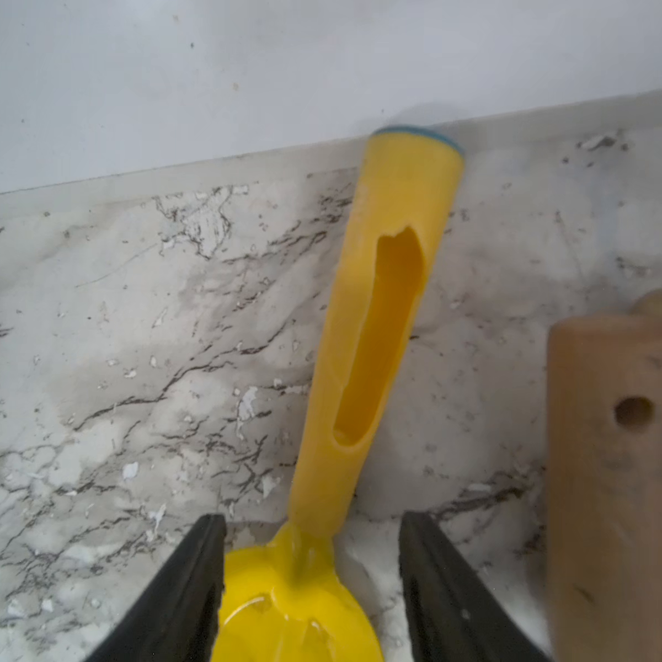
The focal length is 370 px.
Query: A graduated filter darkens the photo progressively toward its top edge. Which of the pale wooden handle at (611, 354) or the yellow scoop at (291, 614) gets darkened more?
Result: the pale wooden handle
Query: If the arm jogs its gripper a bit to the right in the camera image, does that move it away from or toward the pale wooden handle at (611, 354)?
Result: toward
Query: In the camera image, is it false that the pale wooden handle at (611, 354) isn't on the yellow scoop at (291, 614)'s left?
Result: no
